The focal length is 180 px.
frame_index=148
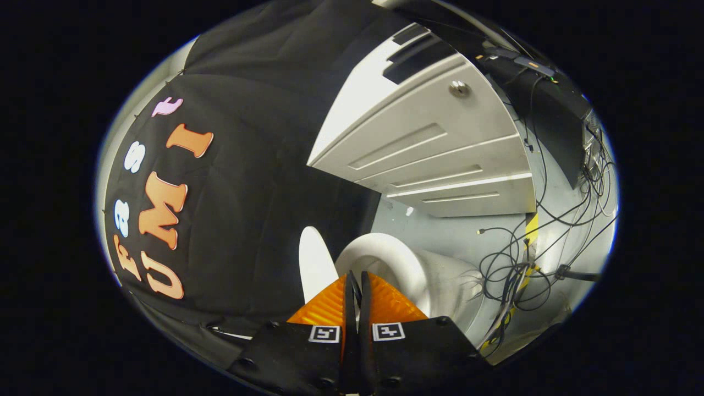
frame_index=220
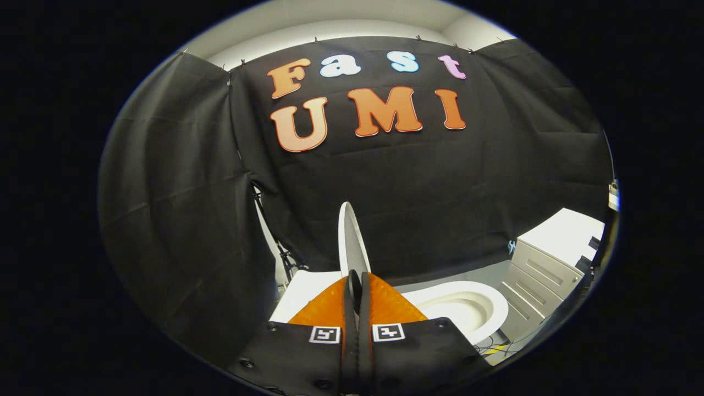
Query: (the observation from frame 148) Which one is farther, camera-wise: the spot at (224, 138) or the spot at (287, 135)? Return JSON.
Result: {"value": "spot at (287, 135)"}
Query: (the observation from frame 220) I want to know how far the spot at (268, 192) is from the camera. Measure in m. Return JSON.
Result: {"value_m": 1.152}
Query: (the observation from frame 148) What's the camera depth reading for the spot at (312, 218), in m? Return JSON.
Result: {"value_m": 1.153}
